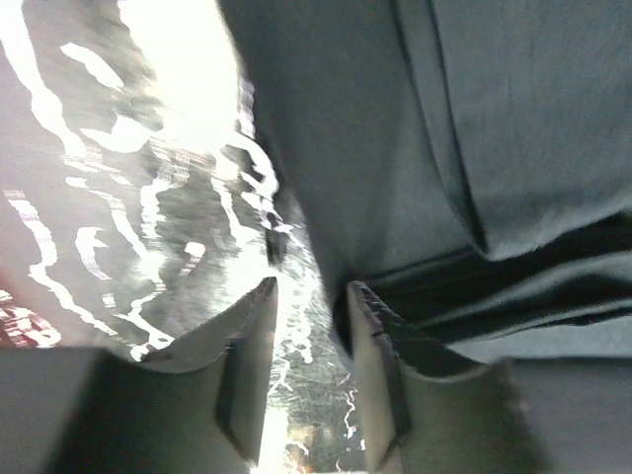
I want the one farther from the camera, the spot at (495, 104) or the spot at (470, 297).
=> spot at (470, 297)
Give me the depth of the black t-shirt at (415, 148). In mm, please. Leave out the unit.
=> 117
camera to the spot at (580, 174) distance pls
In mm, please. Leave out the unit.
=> 116
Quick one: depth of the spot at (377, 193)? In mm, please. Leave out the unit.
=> 127
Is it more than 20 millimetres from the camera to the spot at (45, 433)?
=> Yes
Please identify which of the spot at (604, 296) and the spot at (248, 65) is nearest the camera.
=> spot at (248, 65)
